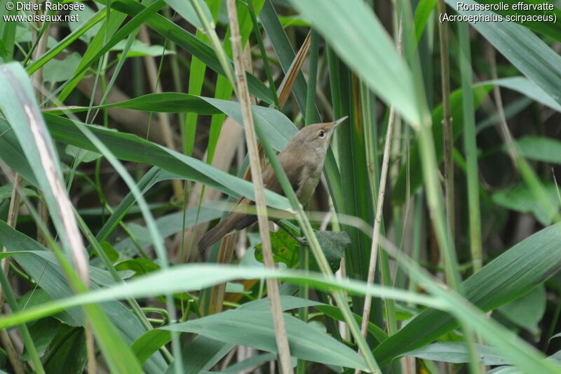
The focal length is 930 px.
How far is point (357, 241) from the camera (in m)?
0.56
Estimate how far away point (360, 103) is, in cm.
55.2
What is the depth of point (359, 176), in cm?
55.1
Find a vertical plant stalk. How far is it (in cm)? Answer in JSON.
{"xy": [379, 199], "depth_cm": 52.7}
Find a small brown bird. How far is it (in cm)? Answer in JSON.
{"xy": [295, 169], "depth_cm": 71.4}
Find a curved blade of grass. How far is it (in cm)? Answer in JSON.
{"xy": [203, 107], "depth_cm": 55.3}
